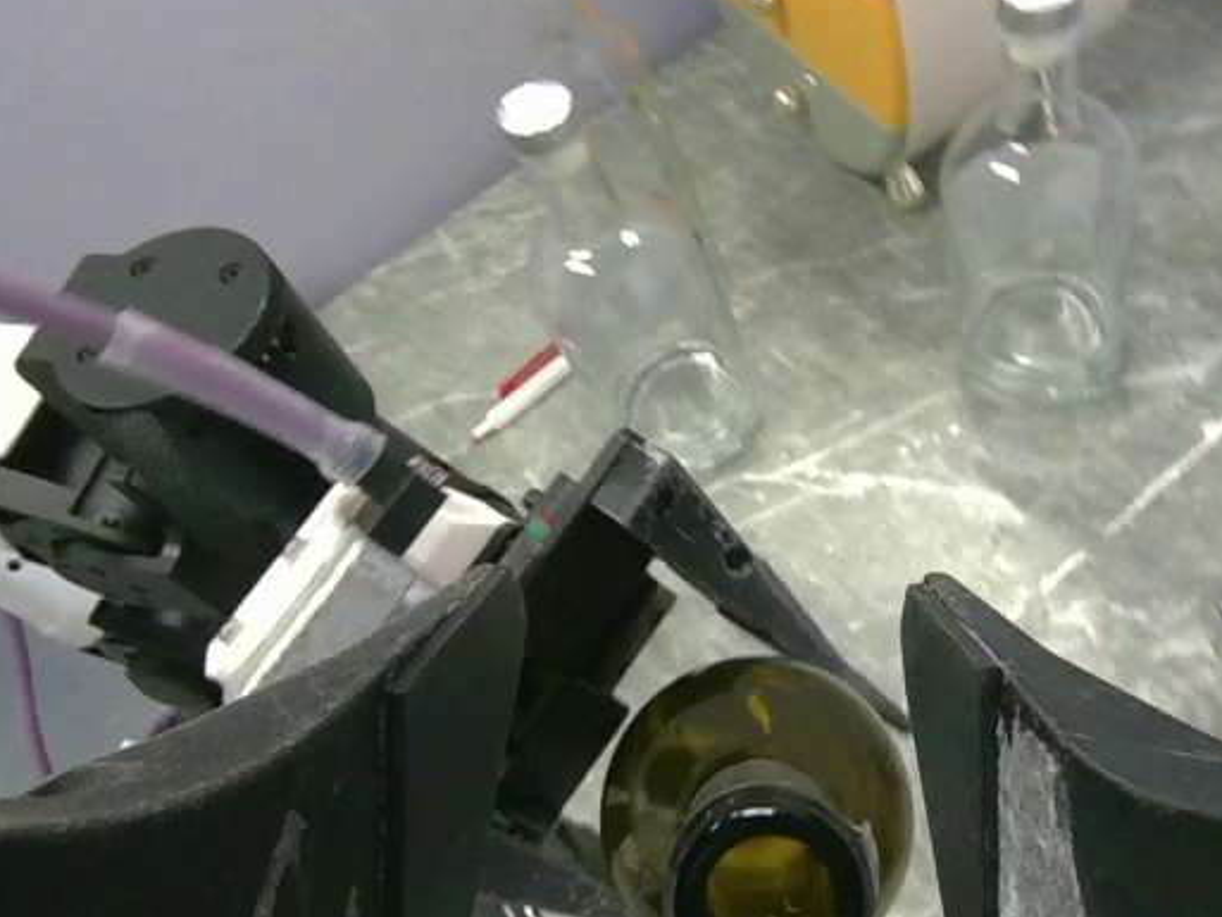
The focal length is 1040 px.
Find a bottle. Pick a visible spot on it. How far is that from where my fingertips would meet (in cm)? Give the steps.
Where the fingertips would meet: at (712, 592), depth ≈ 14.9 cm
Bottle: at (625, 282), depth ≈ 50.2 cm
Ahead = object depth - fingertip depth = 50.2 - 14.9 = 35.3 cm
Right of the fingertips ≈ -5.6 cm
Down from the fingertips ≈ -10.6 cm
Total distance = √(ahead² + right² + down²) = √(35.3² + (-5.6)² + (-10.6)²) = 37.3 cm
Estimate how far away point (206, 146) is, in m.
0.661
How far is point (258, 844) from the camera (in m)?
0.071
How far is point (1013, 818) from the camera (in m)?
0.084
